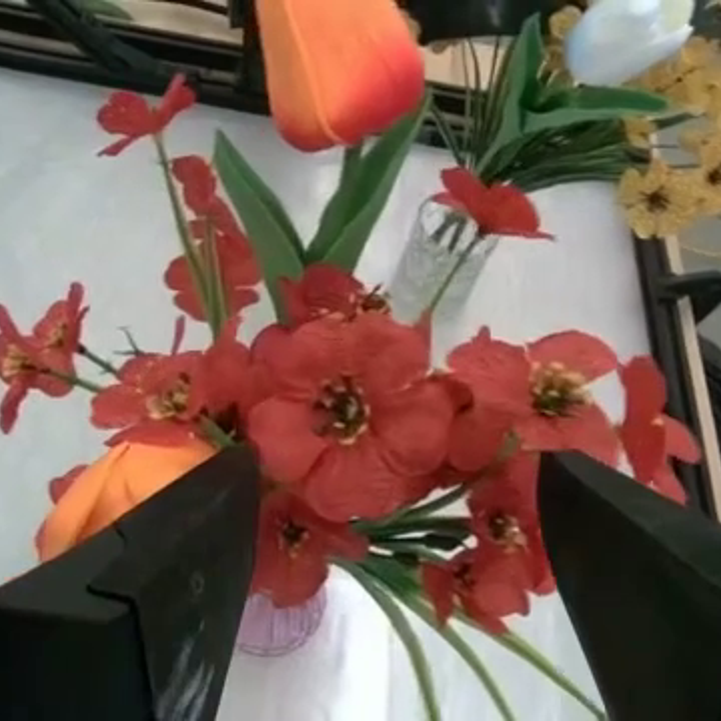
Q1. If a photographer sorted just the green leaf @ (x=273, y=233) and the pink vase into near and far layers, would the green leaf go in the foreground or the background?
A1. the foreground

Q2. If a level laser beam moves upward across the image from its bottom, which of the green leaf or the pink vase does it cross first?
A2. the pink vase

Q3. Once the picture is rotated 180 degrees, which would have the smaller top-origin y pixel value, the green leaf or the pink vase?
A3. the pink vase

Q4. If a radar at the camera scanned the scene, which of the green leaf or the pink vase would give the longer echo delay?
A4. the pink vase

